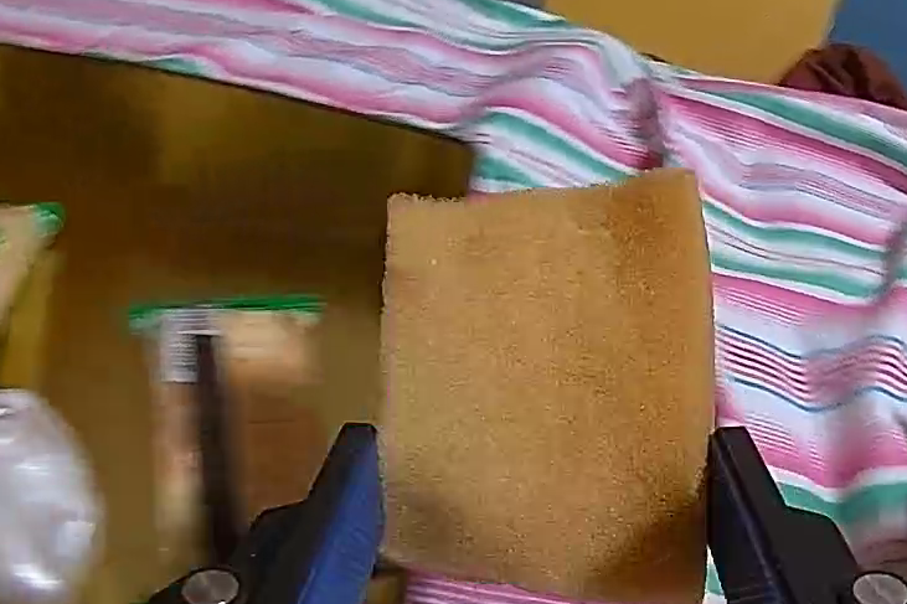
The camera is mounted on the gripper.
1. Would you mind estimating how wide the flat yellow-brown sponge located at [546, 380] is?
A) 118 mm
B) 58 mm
B
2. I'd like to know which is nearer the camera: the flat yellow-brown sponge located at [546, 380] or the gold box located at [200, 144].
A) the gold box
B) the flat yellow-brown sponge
B
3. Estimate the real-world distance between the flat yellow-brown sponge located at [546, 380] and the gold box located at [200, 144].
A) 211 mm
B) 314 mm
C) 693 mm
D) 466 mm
A
